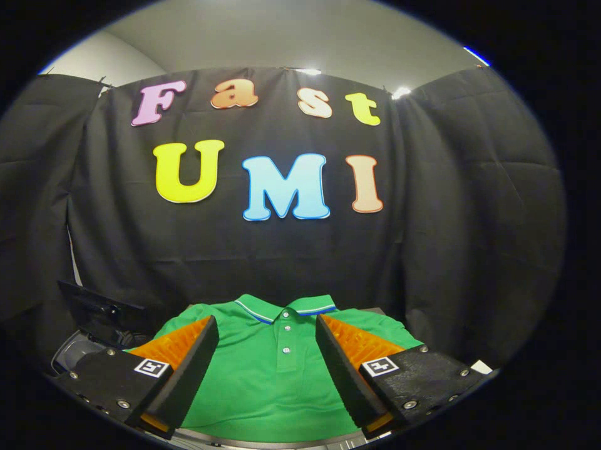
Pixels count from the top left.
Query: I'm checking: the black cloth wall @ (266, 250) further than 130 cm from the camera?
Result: nope
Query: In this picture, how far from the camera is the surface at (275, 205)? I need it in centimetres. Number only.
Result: 78.8
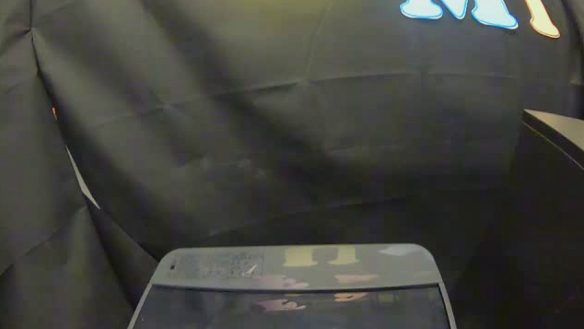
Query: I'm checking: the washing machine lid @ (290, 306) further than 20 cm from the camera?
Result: yep
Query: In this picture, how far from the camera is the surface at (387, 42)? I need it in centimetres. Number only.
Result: 62.3
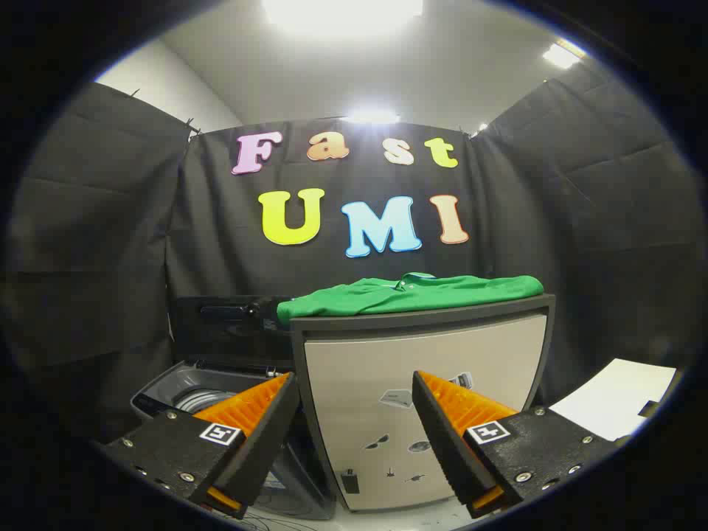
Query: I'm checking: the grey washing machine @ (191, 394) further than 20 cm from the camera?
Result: yep
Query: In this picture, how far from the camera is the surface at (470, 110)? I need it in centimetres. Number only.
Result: 164.6
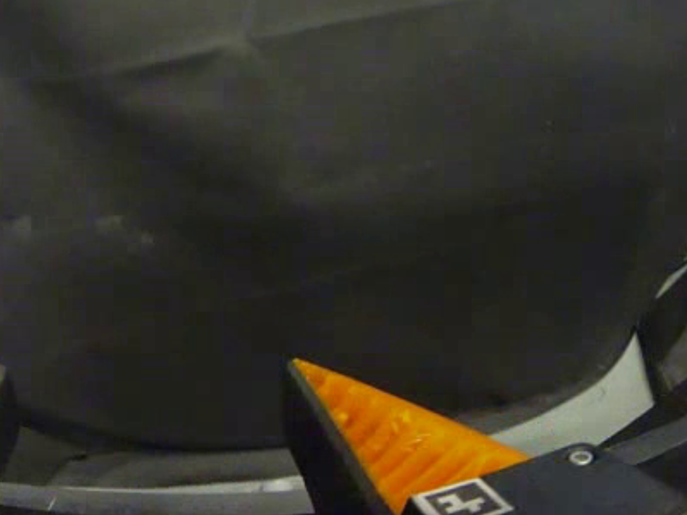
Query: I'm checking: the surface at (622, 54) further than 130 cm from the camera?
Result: nope
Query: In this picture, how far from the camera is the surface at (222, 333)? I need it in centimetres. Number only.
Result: 68.7
